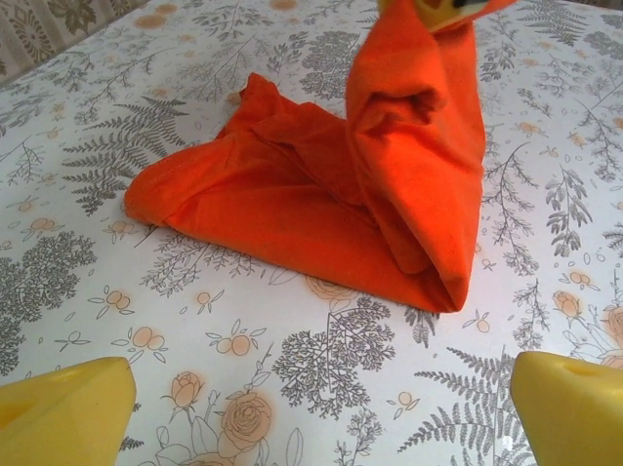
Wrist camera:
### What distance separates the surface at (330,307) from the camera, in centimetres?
25.1 cm

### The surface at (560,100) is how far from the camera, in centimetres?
40.7 cm

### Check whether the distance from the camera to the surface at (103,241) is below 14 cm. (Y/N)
N

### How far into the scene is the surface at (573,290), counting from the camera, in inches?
10.4 in

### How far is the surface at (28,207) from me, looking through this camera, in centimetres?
29.5 cm

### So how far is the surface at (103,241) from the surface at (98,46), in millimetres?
300 mm

